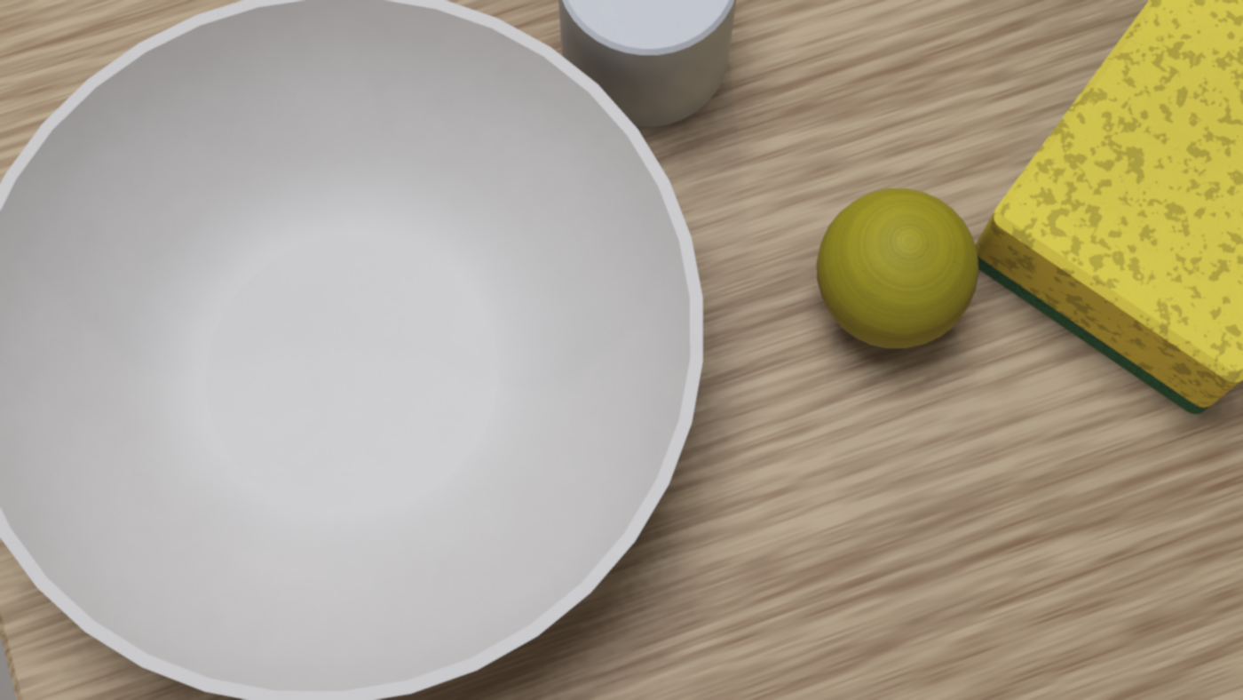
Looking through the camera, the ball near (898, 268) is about 17.1in away.
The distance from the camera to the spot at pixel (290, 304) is 18.5in.
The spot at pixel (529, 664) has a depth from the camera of 17.6in.
